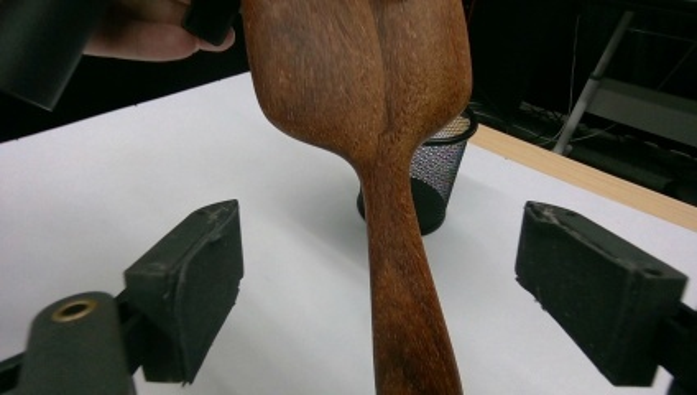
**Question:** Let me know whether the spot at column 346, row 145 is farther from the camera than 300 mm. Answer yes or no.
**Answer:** no

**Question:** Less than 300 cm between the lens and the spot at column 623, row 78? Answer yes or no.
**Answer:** yes

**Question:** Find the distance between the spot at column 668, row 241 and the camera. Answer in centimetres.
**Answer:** around 32.2 cm

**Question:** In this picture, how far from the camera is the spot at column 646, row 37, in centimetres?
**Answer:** around 134.3 cm

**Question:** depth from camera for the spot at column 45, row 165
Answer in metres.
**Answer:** around 0.356 m

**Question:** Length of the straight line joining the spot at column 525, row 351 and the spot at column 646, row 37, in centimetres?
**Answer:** around 166.0 cm

